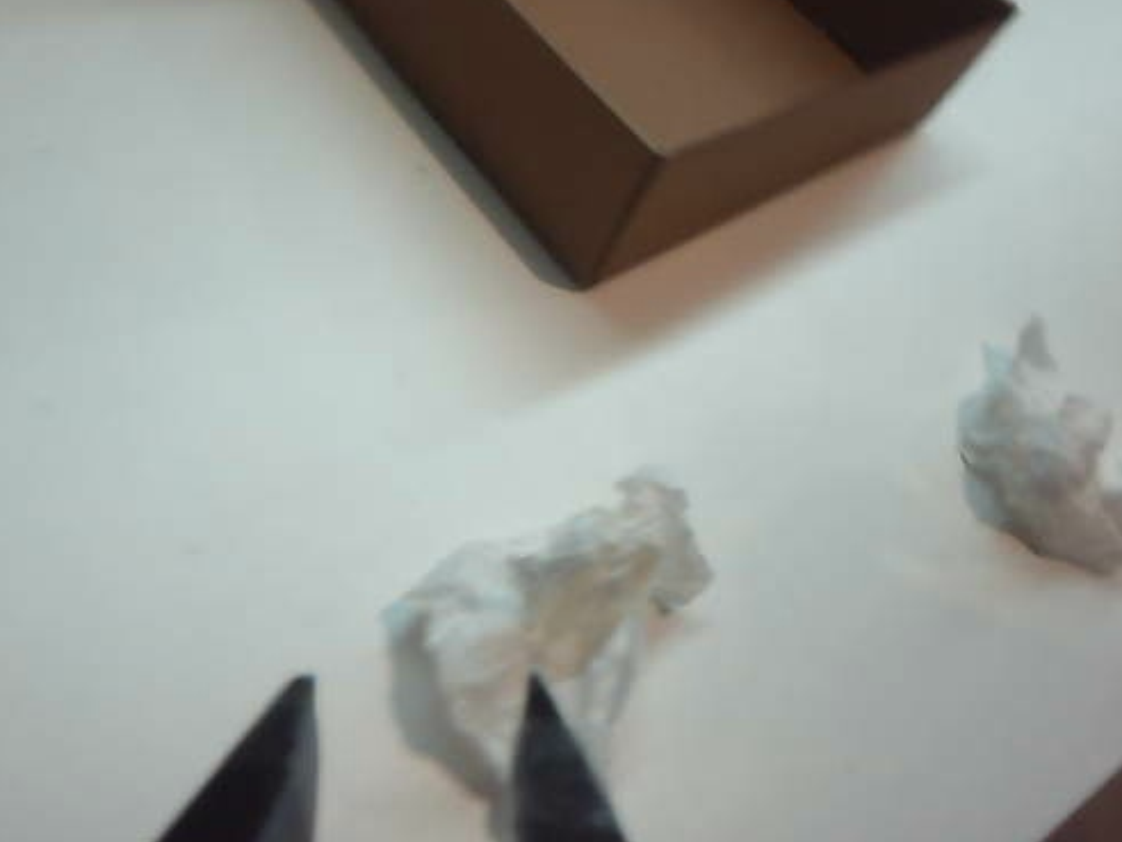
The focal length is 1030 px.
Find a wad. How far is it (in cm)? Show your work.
Position in the image: (559, 608)
Edge pixels: (411, 747), (689, 517)
Size in pixels = sqrt((689 - 411)^2 + (747 - 517)^2) = 361 px
Actual size: about 8.3 cm
Depth = focal length * actual size / size in pixels = 1030 * 8.3 / 361 = 23.7 cm
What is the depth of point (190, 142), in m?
0.318
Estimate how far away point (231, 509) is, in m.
0.253
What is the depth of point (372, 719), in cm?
23.4
